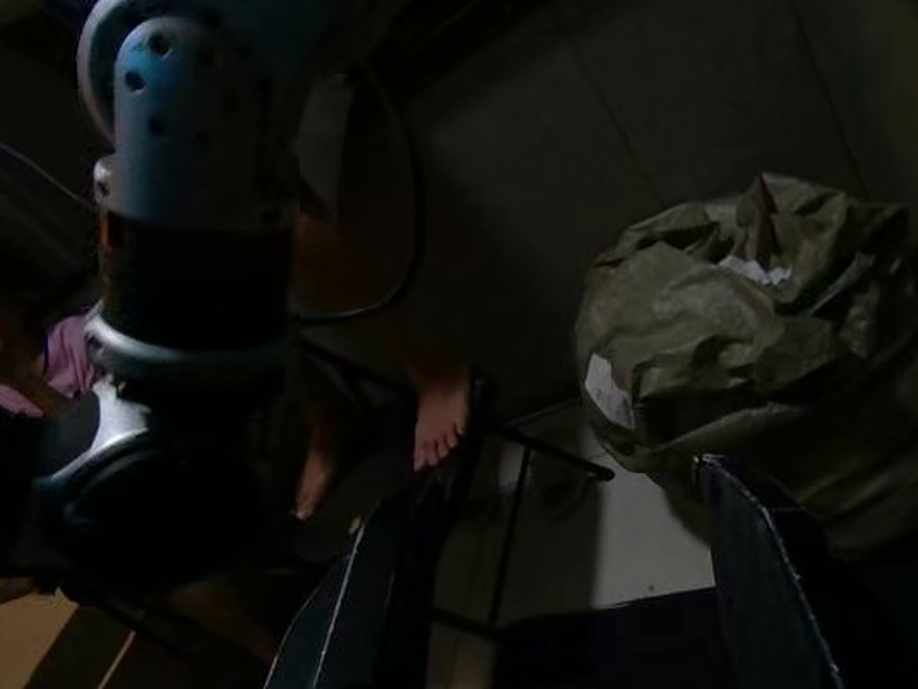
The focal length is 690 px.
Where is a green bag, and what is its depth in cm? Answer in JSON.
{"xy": [795, 372], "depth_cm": 80.1}
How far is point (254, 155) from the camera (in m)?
0.217
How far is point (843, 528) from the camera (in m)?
0.917
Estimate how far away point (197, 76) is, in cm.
20.1
